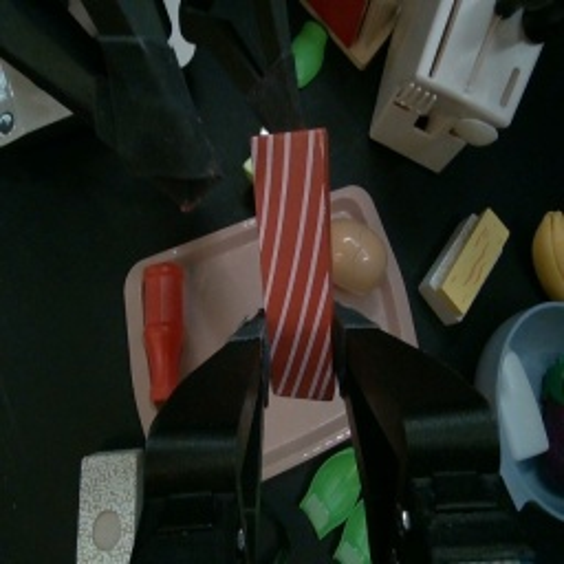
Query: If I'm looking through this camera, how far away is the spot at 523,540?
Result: 0.063 m
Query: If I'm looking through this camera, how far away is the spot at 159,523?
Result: 0.068 m
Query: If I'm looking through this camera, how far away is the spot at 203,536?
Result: 0.066 m
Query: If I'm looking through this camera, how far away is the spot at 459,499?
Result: 0.068 m
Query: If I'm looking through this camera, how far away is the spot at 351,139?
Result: 0.343 m
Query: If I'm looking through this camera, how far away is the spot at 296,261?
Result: 0.121 m
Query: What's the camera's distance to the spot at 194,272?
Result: 0.304 m
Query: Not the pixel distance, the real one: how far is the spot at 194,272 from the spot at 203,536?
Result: 0.250 m
